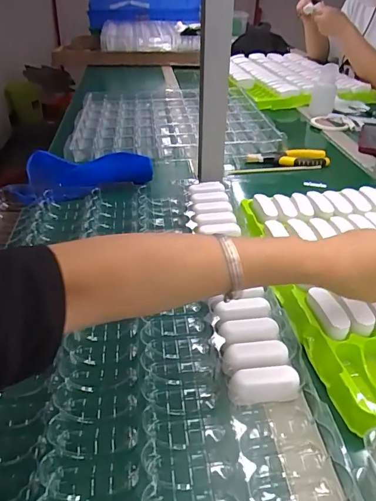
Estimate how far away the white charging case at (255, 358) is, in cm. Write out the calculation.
Edges: (221, 361), (287, 348)
Actual size ≈ 6.5 cm
Apparent size = sqrt((287 - 221)^2 + (361 - 348)^2) = 67 px
Focal length ≈ 400 px
Distance = focal length * actual size / apparent size = 400 * 6.5 / 67 = 38.8 cm
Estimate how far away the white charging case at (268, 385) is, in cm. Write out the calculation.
Edges: (228, 389), (300, 381)
Actual size ≈ 6.6 cm
Apparent size = sqrt((300 - 228)^2 + (389 - 381)^2) = 72 px
Distance = focal length * actual size / apparent size = 400 * 6.6 / 72 = 36.7 cm
